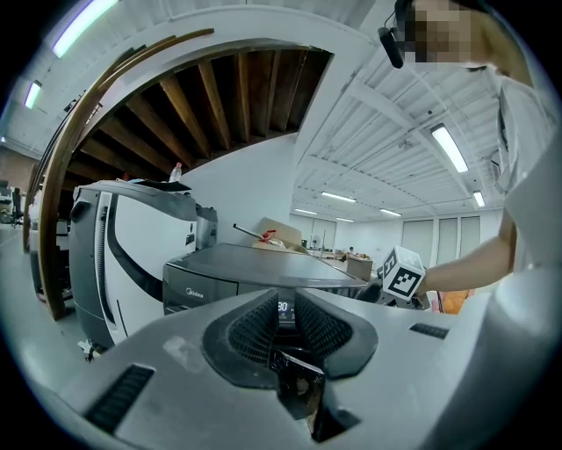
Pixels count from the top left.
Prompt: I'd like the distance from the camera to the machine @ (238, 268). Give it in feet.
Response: 1.2ft

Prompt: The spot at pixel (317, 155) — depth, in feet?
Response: 7.8ft

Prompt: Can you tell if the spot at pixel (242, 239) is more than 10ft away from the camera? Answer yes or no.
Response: no

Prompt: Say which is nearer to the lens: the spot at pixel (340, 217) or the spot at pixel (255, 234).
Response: the spot at pixel (255, 234)

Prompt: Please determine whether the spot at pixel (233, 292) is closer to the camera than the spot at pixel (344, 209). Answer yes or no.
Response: yes

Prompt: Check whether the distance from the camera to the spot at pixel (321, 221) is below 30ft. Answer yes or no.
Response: yes

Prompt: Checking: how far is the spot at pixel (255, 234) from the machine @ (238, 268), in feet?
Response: 2.6ft

